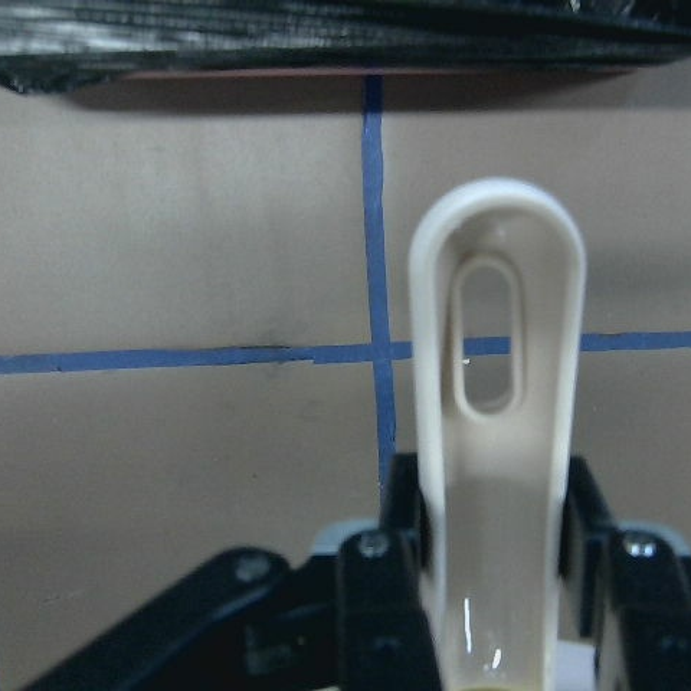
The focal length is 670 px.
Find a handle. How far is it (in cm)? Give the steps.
Location: (493, 457)
Edge pixels: (418, 434), (569, 434)
Apparent size = 569 − 418 = 151 px
Actual size ≈ 3.3 cm
Depth = focal length × actual size ÷ apparent size = 670 × 3.3 ÷ 151 = 14.6 cm
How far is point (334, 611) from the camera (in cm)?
10.7
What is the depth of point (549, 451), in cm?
14.9
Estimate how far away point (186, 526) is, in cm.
36.7
